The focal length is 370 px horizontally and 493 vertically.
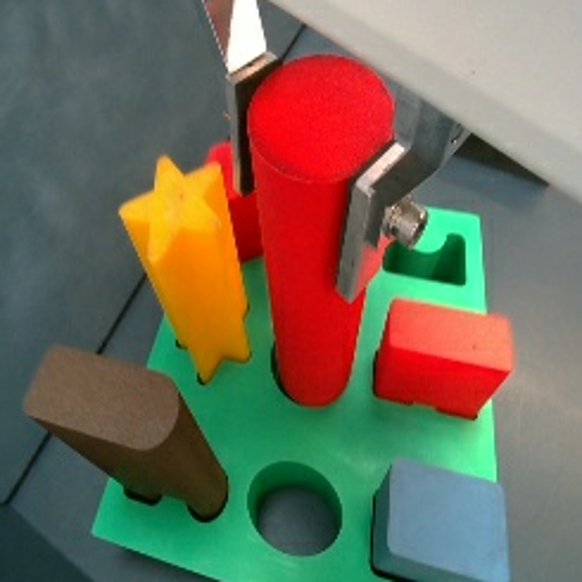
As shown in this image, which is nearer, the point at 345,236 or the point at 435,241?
the point at 345,236

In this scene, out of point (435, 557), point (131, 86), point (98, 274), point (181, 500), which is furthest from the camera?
point (131, 86)

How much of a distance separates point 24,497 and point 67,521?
0.040 meters

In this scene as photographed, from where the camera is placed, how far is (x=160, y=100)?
0.373 meters

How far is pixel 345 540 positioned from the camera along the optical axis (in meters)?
0.207

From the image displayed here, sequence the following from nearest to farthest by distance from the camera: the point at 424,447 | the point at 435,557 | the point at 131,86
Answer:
the point at 435,557 < the point at 424,447 < the point at 131,86

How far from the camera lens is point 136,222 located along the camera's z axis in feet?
0.597

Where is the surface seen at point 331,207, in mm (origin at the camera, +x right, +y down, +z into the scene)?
(13, -21, 124)

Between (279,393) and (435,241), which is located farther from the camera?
(435,241)

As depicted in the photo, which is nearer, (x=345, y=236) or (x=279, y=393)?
(x=345, y=236)

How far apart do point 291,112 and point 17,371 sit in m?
0.272

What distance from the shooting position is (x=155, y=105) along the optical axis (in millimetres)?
369

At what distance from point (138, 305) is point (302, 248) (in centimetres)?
25.0

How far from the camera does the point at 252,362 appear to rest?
257 millimetres

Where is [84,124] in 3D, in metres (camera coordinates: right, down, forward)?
(-0.184, -0.111, 0.323)

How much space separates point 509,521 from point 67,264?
0.366m

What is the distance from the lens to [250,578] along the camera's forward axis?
201 mm

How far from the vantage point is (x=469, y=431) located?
23.1 cm

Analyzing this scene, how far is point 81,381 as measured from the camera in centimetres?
14.4

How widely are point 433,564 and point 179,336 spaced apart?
160mm

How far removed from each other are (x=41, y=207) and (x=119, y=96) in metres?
0.109

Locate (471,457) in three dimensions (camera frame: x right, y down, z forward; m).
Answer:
(0.108, 0.075, 0.224)

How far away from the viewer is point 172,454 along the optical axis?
5.76 inches
